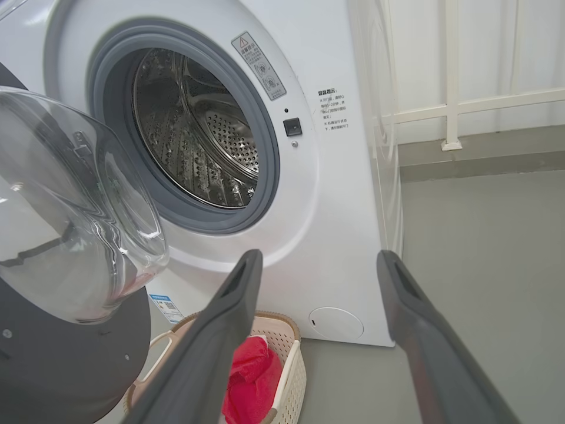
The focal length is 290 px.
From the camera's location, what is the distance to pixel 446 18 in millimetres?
773

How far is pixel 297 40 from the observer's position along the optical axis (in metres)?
0.30

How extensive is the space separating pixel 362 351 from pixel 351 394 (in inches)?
3.18

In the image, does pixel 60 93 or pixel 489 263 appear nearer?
pixel 60 93

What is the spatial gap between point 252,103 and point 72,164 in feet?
0.66

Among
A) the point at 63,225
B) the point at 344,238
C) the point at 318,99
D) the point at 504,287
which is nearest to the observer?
the point at 63,225

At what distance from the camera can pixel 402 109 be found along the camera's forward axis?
97.0 cm

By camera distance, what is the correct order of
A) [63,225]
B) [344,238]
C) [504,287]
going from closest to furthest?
1. [63,225]
2. [344,238]
3. [504,287]

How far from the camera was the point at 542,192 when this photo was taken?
29.77 inches

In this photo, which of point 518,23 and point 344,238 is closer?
point 344,238

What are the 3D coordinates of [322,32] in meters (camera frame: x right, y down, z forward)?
(0.041, -0.184, 0.288)

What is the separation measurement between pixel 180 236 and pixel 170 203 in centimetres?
6.6

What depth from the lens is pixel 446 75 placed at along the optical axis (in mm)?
859

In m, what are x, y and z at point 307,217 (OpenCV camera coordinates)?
(0.039, 0.008, 0.421)

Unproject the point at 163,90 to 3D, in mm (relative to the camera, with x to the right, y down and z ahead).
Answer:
(-240, -247, 604)

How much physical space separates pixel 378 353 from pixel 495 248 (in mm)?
398

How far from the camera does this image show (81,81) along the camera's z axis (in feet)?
1.44

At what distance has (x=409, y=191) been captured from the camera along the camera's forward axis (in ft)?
3.15

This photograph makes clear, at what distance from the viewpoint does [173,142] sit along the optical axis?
66.2 cm

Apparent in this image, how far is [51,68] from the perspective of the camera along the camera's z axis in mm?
432

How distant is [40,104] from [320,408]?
529mm

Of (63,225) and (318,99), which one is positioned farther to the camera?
(318,99)

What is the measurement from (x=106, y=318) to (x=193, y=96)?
55.9cm
